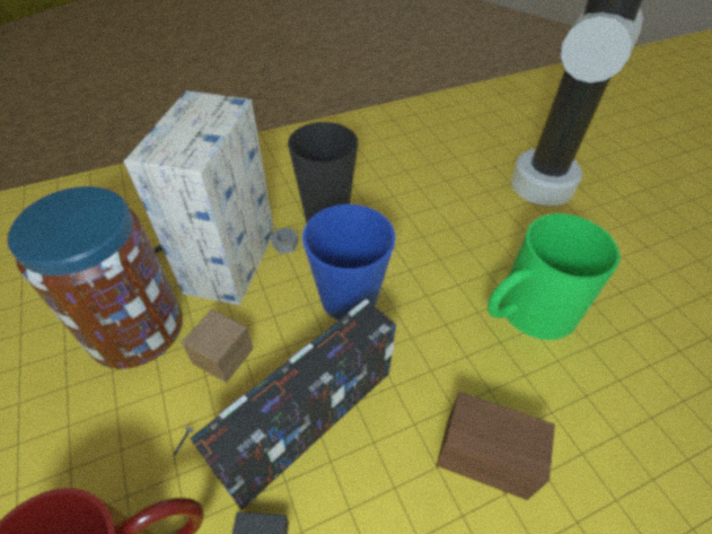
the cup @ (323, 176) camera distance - 464 mm
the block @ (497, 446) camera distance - 333 mm
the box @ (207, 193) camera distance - 360 mm
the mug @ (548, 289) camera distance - 401 mm
